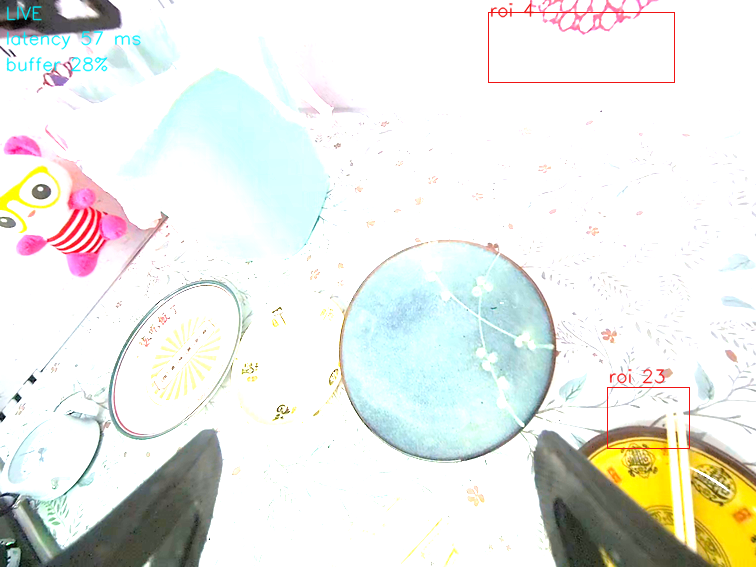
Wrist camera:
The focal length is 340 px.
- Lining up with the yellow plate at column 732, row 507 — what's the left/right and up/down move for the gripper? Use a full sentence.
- For the TCP to aim directly at the yellow plate at column 732, row 507, the required in-plane correction is 24.5cm to the right and 15.9cm down.
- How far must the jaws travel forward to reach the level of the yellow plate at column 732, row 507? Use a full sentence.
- The approach depth from the fingertips to the yellow plate at column 732, row 507 is about 7.6cm.
